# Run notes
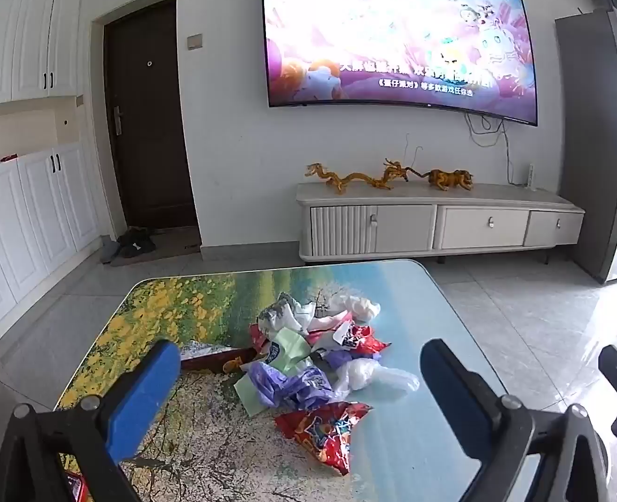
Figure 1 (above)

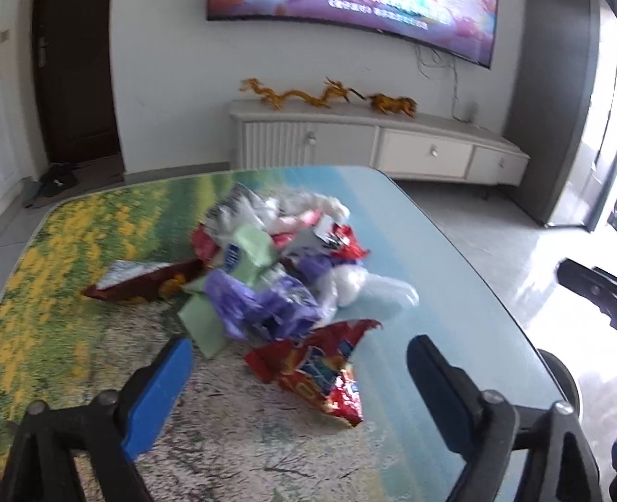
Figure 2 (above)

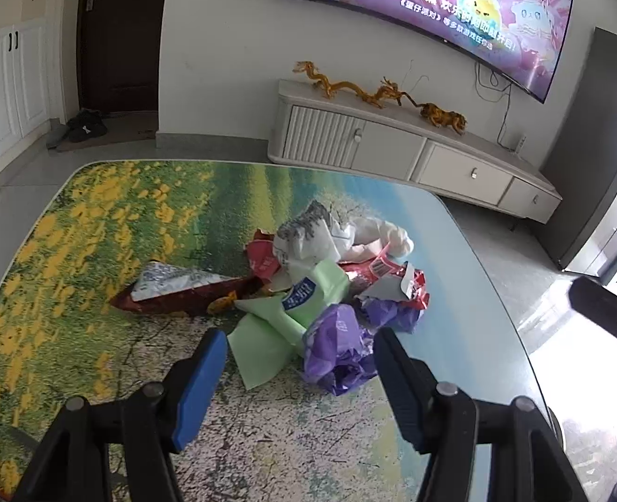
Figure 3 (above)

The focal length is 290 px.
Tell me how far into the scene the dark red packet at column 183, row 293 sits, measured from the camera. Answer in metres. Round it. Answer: 0.2
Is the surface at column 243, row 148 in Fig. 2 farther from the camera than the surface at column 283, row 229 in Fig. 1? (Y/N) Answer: N.
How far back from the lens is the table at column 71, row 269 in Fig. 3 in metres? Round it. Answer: 0.2
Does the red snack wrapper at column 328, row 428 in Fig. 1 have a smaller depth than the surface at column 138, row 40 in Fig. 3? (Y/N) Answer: Y.
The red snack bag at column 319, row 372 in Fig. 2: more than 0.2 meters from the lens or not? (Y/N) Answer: N.
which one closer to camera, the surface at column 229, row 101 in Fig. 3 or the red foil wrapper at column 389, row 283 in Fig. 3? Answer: red foil wrapper at column 389, row 283 in Fig. 3
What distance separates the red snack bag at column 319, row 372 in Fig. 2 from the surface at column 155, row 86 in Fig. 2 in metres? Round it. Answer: 1.4
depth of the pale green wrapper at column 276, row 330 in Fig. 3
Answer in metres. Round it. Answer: 0.2
